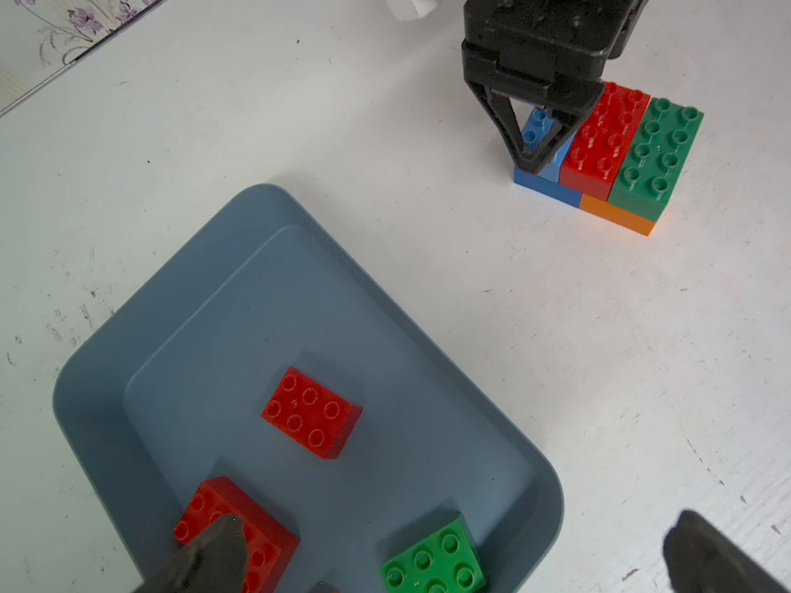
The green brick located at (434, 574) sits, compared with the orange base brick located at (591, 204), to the left in the photo.
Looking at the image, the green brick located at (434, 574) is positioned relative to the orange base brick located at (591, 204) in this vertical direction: down.
